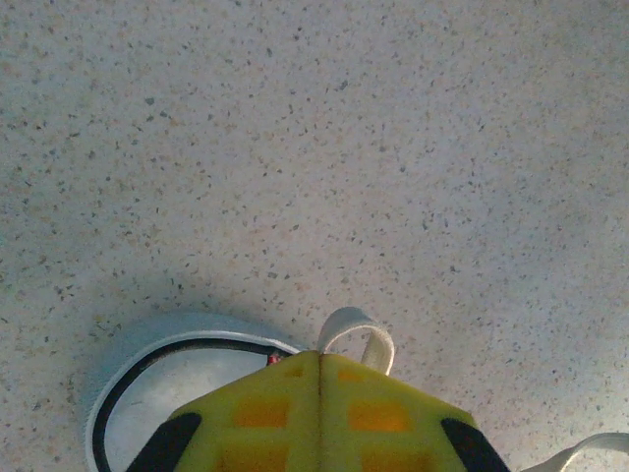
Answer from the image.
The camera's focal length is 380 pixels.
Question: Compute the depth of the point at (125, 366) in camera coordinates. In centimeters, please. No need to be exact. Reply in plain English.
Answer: The depth of the point at (125, 366) is 13 centimeters.

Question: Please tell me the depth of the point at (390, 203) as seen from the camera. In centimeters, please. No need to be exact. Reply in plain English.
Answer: The point at (390, 203) has a depth from the camera of 23 centimeters.

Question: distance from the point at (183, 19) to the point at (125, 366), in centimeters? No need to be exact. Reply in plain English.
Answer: The point at (183, 19) and the point at (125, 366) sit about 17 centimeters from each other.

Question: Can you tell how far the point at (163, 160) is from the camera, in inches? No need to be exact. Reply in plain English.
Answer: The point at (163, 160) sits 7 inches from the camera.

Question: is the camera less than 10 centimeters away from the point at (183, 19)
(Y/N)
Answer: N

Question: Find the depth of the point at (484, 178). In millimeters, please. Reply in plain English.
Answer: Seen from the camera, the point at (484, 178) lies at a depth of 253 millimeters.

